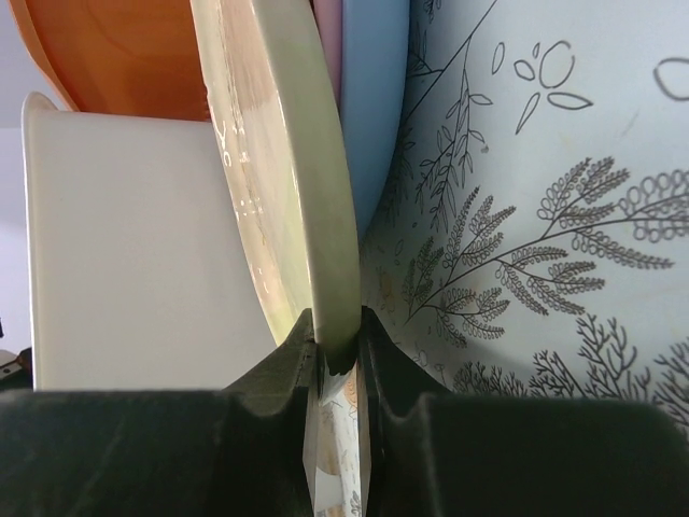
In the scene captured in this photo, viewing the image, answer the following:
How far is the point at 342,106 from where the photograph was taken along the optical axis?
103mm

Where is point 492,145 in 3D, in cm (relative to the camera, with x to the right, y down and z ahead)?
(3.4, -2.7, 9.7)

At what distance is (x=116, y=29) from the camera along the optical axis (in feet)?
0.94

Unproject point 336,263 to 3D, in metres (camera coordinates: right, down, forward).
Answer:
(-0.002, 0.000, 0.102)

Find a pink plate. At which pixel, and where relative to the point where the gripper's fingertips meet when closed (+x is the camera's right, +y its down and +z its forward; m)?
[334, 43], offset (-0.001, -0.069, -0.054)

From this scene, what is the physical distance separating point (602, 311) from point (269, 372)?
0.210 ft

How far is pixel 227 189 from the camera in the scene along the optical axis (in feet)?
0.98

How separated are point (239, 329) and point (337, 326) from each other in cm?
18.6

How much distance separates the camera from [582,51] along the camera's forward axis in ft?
0.23

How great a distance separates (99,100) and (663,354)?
388mm

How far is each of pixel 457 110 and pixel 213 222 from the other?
0.22 m

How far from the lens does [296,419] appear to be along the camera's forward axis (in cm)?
6.6

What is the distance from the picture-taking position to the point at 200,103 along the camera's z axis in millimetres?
367

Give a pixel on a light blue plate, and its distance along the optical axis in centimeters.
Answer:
(370,108), 10.8 centimeters

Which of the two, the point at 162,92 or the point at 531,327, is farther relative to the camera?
the point at 162,92

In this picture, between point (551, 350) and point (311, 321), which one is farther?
point (311, 321)

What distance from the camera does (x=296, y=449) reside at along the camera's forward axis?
0.07 metres

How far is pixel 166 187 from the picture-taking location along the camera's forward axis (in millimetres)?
283

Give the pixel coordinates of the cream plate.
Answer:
[296, 195]

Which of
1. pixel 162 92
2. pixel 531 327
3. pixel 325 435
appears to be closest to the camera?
pixel 531 327
